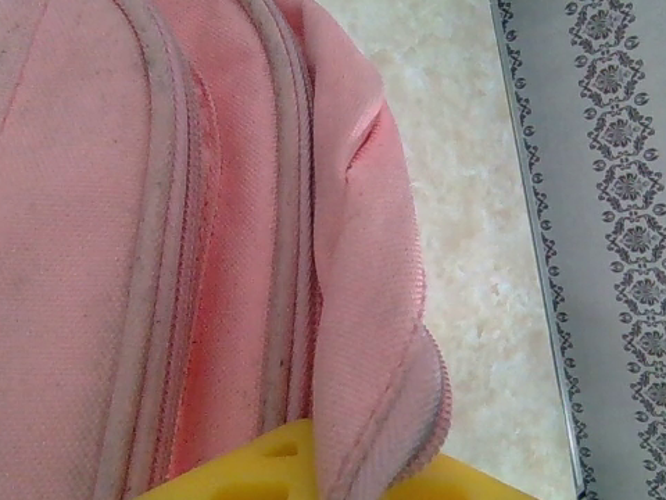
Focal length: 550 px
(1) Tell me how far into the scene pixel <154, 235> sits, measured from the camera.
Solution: Approximately 10.5 cm.
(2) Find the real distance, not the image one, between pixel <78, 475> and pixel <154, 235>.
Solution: Approximately 4.5 cm.
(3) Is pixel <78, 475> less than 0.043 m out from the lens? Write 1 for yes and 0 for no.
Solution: 0
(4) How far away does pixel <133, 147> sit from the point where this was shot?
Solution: Approximately 11.4 cm.
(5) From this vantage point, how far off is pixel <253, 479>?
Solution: Approximately 7.2 cm.
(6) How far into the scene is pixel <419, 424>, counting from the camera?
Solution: Approximately 6.4 cm.
